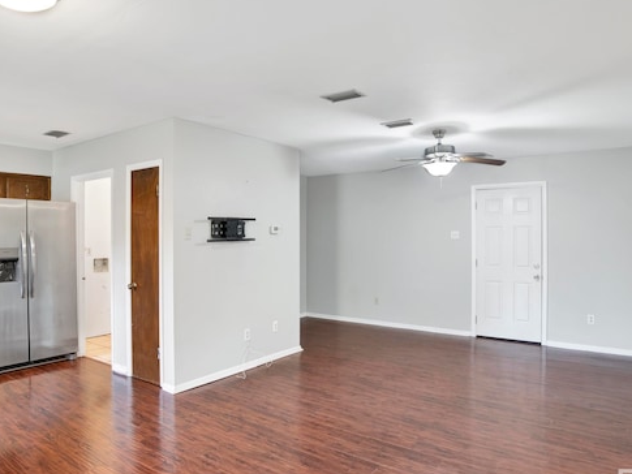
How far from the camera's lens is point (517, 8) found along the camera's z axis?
2234 millimetres

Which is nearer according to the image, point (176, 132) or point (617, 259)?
point (176, 132)

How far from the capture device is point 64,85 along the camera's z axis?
124 inches

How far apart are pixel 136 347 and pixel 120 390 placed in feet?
1.52

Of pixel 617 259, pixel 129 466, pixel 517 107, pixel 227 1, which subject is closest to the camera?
pixel 227 1

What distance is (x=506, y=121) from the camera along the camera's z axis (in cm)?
435

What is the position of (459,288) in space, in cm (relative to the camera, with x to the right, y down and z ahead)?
(205, 74, 673)

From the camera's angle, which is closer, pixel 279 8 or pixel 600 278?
pixel 279 8

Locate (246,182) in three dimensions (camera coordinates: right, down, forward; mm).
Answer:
(-744, -575, 4881)

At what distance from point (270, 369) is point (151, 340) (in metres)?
1.30

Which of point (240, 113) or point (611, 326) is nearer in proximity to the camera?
point (240, 113)

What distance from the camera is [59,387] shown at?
420 centimetres

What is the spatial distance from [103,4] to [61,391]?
350cm

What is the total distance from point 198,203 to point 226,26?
223 centimetres

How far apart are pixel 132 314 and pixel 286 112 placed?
98.8 inches

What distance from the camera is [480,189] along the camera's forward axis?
21.6 feet

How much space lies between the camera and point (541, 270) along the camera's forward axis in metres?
6.19

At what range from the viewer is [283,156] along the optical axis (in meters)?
5.41

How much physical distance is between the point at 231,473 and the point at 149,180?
9.06ft

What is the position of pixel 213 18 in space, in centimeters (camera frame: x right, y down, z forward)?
(-51, -106, 224)

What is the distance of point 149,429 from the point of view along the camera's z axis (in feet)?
10.9

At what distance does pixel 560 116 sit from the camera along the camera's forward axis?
13.7 ft

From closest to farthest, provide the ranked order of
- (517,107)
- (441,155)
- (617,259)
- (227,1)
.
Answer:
1. (227,1)
2. (517,107)
3. (441,155)
4. (617,259)
